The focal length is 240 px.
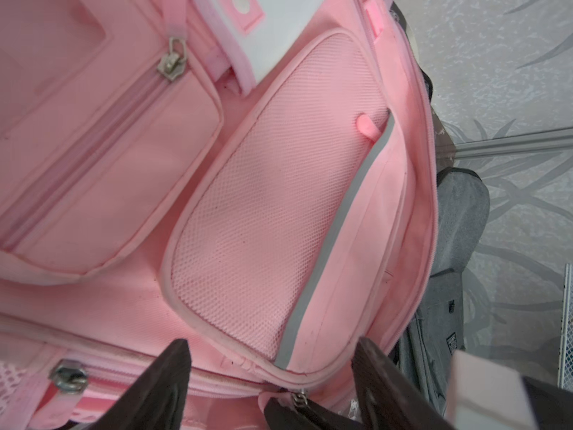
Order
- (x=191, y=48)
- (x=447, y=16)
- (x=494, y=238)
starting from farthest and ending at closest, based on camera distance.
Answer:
(x=494, y=238) > (x=447, y=16) > (x=191, y=48)

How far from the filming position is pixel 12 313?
3.41 inches

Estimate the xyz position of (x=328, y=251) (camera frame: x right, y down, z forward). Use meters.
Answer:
(0.028, 0.023, 0.167)

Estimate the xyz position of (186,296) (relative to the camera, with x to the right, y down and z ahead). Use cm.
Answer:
(-4.8, 3.6, 11.2)

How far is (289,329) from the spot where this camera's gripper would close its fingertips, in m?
0.051

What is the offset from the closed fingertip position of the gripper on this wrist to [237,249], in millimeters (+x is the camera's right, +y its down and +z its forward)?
(-20, -32, 33)

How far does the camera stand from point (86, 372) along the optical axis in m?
0.101

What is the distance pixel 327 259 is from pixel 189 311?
92mm

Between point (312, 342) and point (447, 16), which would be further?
point (447, 16)

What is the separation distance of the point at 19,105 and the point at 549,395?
197mm

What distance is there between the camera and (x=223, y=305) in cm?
12.2

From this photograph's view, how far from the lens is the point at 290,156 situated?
0.488 ft

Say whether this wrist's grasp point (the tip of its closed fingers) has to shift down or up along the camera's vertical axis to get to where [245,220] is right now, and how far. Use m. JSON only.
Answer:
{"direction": "up", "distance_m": 0.047}

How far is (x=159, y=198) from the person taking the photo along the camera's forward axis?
108 mm

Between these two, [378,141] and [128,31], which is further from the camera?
[378,141]

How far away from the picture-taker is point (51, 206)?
83mm

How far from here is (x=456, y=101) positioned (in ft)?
1.842

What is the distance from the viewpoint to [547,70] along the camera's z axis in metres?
0.452

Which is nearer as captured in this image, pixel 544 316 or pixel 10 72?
pixel 10 72

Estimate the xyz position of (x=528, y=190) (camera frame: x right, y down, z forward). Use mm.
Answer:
(575, -54, 612)

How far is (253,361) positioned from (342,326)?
7.0cm

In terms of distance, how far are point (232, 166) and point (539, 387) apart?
0.462 ft

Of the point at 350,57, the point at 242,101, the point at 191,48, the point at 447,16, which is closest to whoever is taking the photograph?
the point at 191,48

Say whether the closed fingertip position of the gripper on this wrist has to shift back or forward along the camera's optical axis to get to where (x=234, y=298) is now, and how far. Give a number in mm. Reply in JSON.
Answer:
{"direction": "forward", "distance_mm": 31}

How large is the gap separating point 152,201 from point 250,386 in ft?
0.382

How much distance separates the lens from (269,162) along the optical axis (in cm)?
13.9

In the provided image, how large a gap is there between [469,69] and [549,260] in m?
0.427
